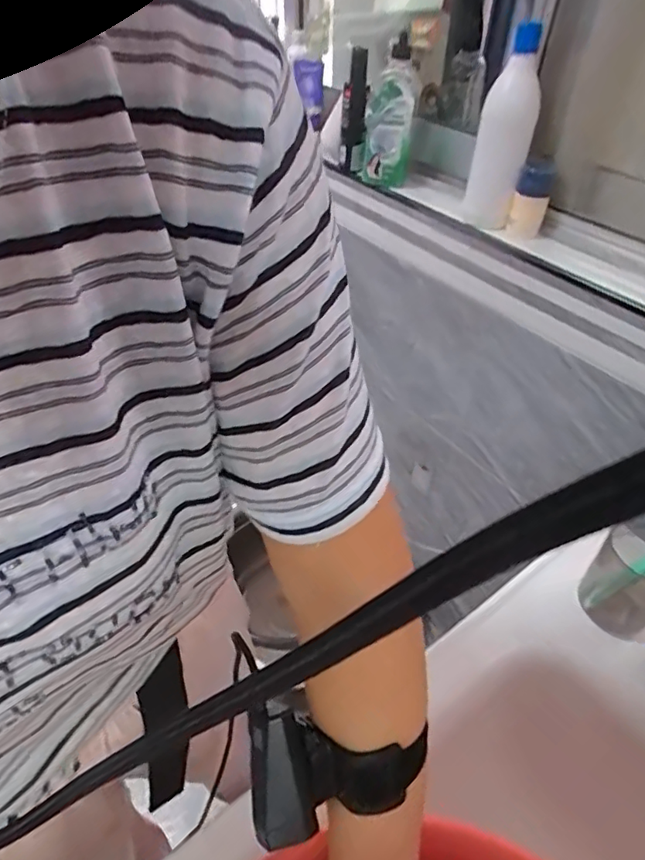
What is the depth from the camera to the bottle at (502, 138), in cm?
82.8
